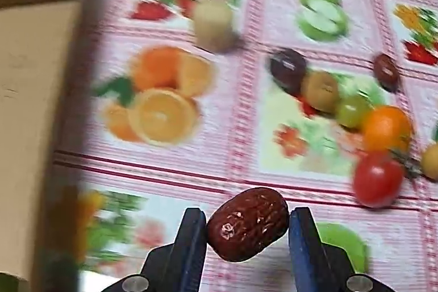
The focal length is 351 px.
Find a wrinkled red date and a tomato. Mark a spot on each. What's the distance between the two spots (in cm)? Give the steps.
Wrinkled red date: pixel (247, 224), depth ≈ 11.7 cm
Tomato: pixel (378, 179), depth ≈ 18.1 cm
Difference in the image plane ≈ 7.2 cm
Depth difference = 18.1 - 11.7 = 6.4 cm
Straight-line distance = √(difference in the image plane² + depth difference²) = √(7.2² + 6.4²) = 9.6 cm
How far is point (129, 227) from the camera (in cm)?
17.6
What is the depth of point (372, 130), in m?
0.20
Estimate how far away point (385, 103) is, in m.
0.25
